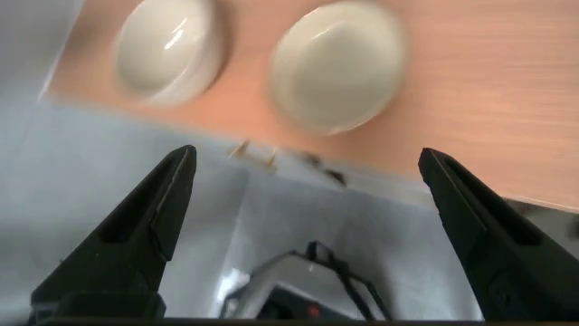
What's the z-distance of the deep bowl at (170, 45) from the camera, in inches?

16.3 inches

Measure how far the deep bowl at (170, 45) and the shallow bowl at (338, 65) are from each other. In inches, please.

9.7 inches

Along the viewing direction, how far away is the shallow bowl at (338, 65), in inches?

12.6 inches

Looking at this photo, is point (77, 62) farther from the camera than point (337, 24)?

yes

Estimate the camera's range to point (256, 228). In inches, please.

46.6 inches

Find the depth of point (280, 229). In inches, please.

44.9 inches

